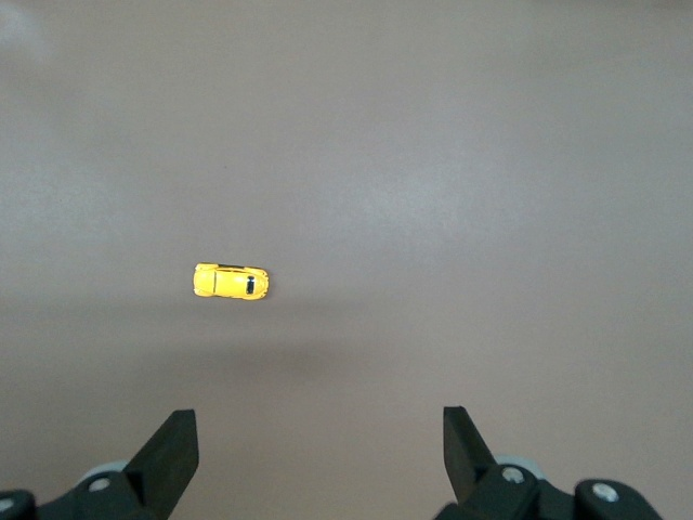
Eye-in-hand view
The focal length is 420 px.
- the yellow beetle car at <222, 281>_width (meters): 0.044
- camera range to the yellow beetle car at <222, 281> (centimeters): 57.7
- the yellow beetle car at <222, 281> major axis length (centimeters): 10.5
